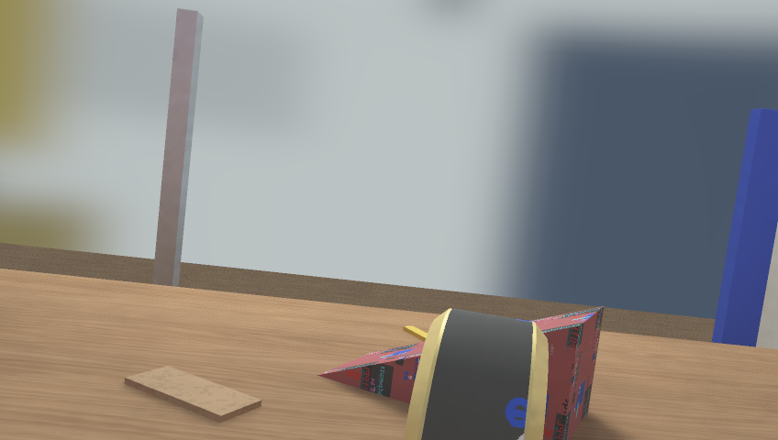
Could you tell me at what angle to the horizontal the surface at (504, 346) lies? about 22 deg
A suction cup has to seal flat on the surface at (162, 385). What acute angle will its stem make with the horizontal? about 90 deg
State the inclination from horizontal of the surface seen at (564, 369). about 90 deg
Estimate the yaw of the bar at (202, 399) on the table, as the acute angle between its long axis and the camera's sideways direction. about 30 deg
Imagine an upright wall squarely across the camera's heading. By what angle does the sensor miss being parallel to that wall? about 5 deg
